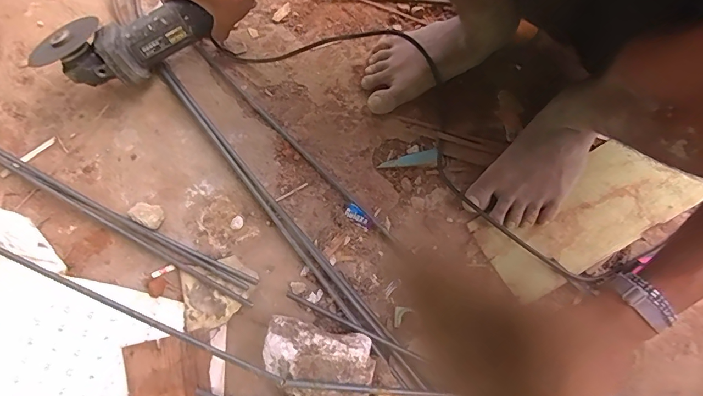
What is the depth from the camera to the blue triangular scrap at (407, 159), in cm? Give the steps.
Opposite edges: (377, 167), (437, 153)
True size parallel to the image plane ≈ 9.0 cm
Size in pixels = sqrt((437 - 377)^2 + (167 - 153)^2) = 62 px
Focal length ≈ 400 px
Distance = focal length * true size / size in pixels = 400 * 9.0 / 62 = 58.1 cm
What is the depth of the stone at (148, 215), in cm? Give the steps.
Opposite edges: (130, 207), (162, 223)
True size parallel to the image plane ≈ 4.8 cm
Size in pixels = sqrt((162 - 130)^2 + (223 - 207)^2) = 36 px
Distance = focal length * true size / size in pixels = 400 * 4.8 / 36 = 53.3 cm
